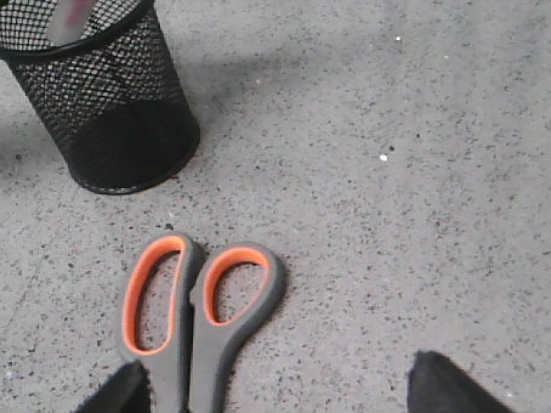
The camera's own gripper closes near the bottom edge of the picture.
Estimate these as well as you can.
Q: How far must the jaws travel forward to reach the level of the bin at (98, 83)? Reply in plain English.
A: That'd be 0.203 m.
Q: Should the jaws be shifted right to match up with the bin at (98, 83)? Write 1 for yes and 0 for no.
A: 0
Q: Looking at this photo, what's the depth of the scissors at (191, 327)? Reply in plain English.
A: Estimated at 0.271 m.
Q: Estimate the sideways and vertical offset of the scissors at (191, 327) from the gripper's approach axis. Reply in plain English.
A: The gripper should go 0.041 m left and 0.061 m down.
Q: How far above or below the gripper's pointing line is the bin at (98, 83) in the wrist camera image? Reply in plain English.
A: Estimate: 0.040 m up.
